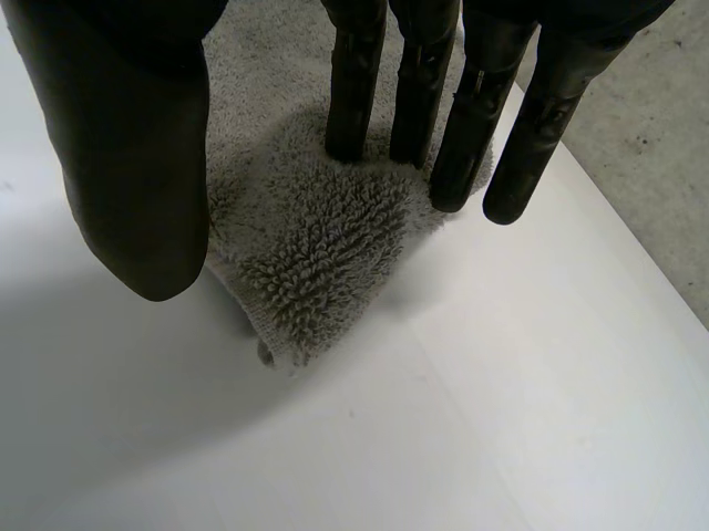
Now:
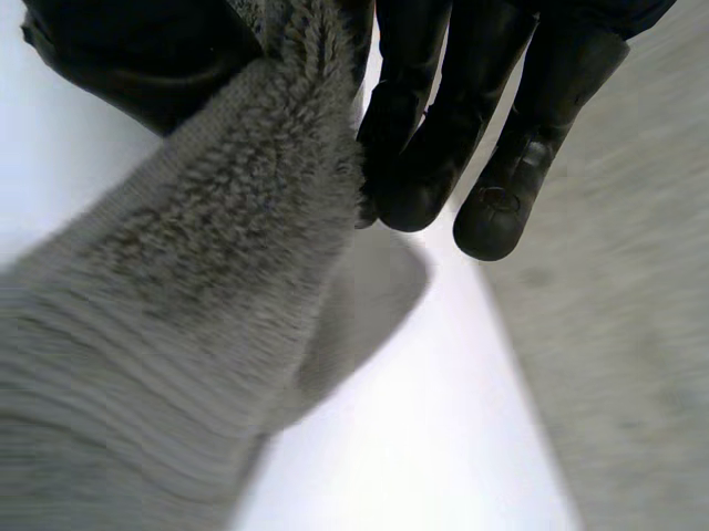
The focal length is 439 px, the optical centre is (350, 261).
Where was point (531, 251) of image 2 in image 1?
[626, 121]
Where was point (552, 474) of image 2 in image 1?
[700, 327]
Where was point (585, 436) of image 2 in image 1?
out of view
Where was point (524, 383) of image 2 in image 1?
[648, 251]
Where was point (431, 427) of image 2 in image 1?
[599, 280]
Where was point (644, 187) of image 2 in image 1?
out of view
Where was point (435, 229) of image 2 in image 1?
hidden
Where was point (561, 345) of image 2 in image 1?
[680, 203]
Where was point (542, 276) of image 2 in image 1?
[643, 141]
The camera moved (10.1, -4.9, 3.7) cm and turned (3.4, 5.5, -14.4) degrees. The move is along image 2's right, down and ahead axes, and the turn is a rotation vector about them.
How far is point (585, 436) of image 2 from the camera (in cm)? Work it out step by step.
In image 1: out of view, so can't triangulate
Depth by eye ≈ 54.1 cm
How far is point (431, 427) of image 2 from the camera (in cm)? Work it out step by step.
In image 1: (599, 280)
Lens distortion: small
Without the rotation = (599, 280) rotated by (-3.4, -5.5, 14.4) degrees = (533, 358)
Disparity in x = 533 - 431 = 102 px
Pixels from centre = 533 - 350 = 183 px
Depth = (focal length * move right - pixels from centre * move ahead) / disparity = (439 * 10.1 - 183 * 3.7) / 102 = (4433.9 - 677.1) / 102 = 3756.8 / 102 = 36.8 cm
